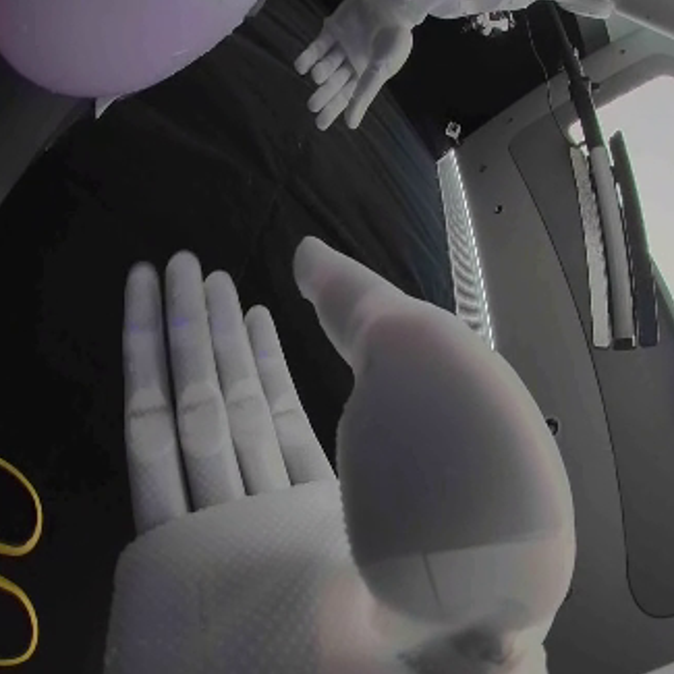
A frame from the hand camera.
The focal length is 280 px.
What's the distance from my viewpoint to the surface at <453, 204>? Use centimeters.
215 cm
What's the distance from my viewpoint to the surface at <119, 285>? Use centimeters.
47 cm
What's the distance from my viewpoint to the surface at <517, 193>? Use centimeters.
172 cm
